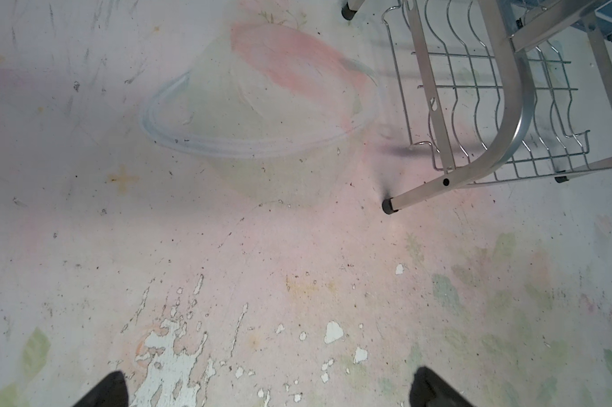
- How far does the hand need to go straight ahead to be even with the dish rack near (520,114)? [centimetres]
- 13.5 centimetres.
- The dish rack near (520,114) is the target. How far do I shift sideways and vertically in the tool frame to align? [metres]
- Right 0.163 metres and up 0.050 metres.
